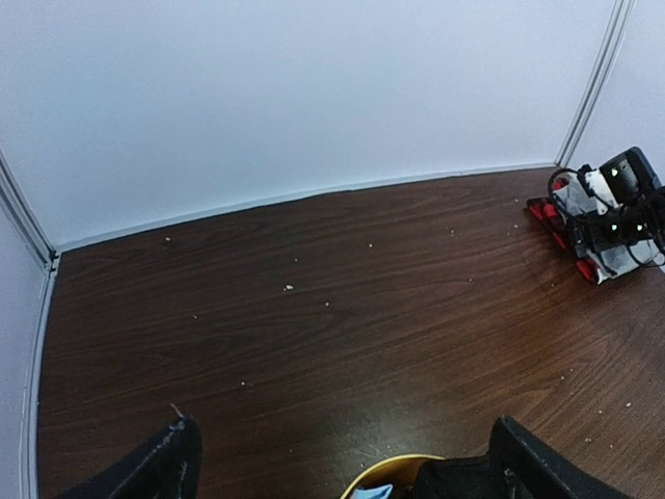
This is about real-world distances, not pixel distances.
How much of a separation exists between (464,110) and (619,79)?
45.0 centimetres

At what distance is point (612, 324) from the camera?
0.435 m

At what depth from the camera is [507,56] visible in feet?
1.731

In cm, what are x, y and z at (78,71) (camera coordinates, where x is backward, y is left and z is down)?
(-32.1, 34.3, -24.7)

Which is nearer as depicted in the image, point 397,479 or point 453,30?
point 397,479

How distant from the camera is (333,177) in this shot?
60.5 centimetres

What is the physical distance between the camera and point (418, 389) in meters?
0.366

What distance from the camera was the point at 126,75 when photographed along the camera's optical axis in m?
0.357

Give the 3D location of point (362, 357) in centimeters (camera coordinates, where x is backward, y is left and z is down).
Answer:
(-39.0, -2.4, 11.1)

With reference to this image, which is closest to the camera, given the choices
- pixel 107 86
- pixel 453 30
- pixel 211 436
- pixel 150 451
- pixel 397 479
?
pixel 150 451

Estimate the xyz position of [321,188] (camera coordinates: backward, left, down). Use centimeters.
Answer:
(-60.0, 3.4, -12.5)

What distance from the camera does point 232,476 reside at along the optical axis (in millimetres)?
288

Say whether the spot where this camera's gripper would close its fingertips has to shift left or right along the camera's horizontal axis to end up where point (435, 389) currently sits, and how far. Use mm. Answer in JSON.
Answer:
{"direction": "right", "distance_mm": 106}

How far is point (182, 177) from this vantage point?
49.7cm

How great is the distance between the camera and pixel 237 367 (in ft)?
1.210

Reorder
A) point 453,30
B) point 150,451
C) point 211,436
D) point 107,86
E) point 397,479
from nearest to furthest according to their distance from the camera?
point 150,451 < point 397,479 < point 211,436 < point 107,86 < point 453,30

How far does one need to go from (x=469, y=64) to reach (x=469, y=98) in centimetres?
6.8

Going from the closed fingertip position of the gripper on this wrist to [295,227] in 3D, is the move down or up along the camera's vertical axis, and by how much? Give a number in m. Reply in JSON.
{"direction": "up", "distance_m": 0.104}

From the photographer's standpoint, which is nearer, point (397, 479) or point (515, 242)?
point (397, 479)

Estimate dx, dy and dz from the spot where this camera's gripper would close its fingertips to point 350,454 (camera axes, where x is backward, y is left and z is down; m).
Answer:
(-0.220, -0.008, 0.142)

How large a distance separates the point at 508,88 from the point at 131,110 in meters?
0.663

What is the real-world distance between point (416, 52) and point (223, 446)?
596 mm

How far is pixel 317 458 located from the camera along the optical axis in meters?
0.309

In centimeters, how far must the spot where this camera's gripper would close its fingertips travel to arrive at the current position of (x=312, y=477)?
25.8

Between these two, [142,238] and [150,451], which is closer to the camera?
[150,451]

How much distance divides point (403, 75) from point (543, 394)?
0.508 m

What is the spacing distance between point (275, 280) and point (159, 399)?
0.213 meters
